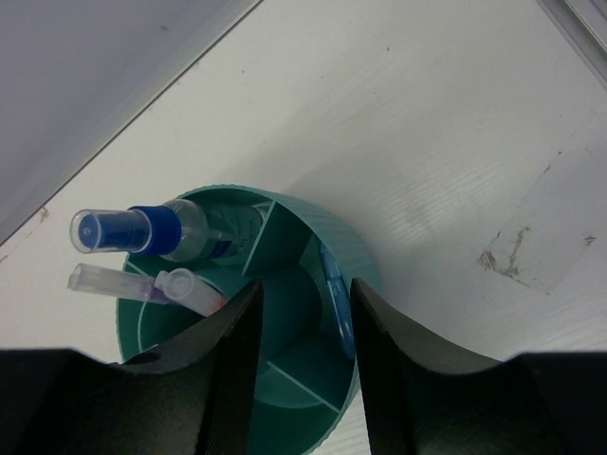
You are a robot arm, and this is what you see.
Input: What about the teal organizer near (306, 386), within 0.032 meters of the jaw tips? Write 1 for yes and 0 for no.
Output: 0
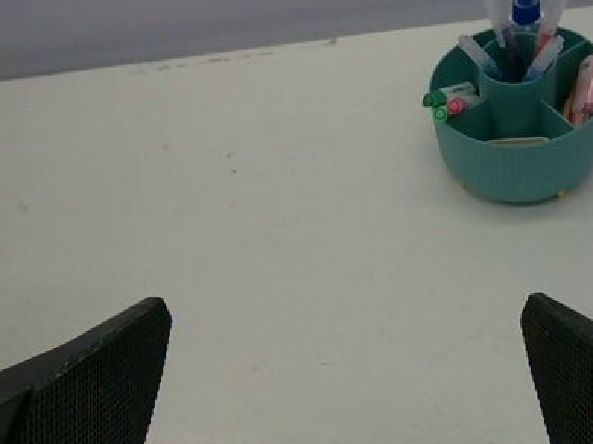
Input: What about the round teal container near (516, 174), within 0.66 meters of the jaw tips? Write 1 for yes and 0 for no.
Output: 1
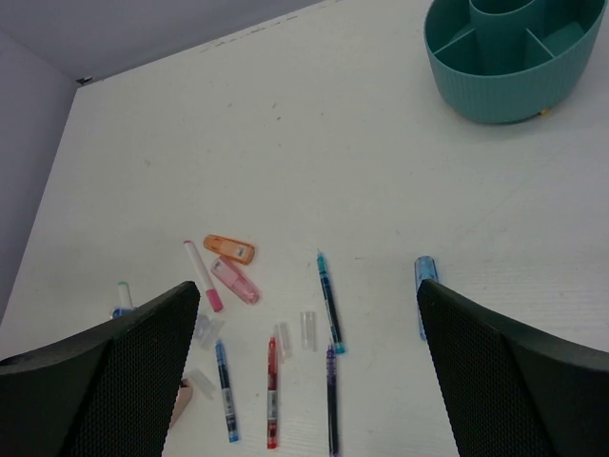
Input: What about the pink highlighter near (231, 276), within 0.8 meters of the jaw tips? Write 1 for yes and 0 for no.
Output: 1
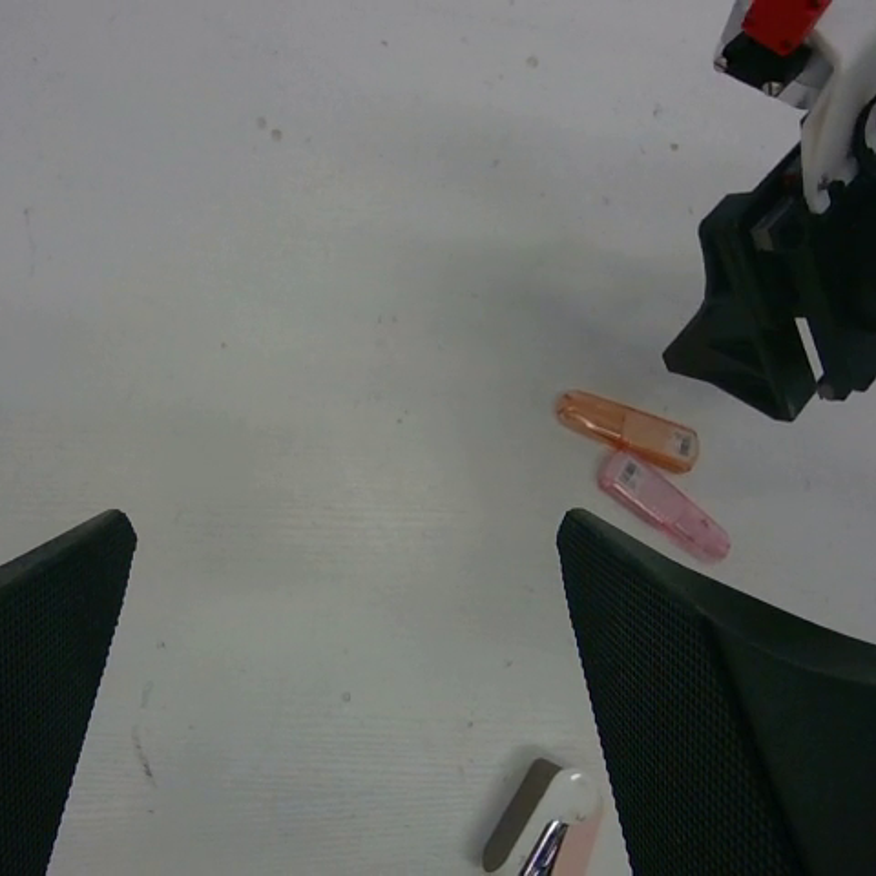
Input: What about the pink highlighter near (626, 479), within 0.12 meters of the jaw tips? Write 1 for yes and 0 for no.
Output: 0
